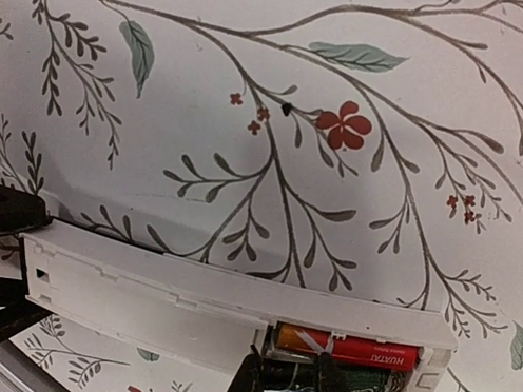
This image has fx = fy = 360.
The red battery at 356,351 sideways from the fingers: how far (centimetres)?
right 2.1
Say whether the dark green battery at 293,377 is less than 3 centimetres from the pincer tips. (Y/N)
Y
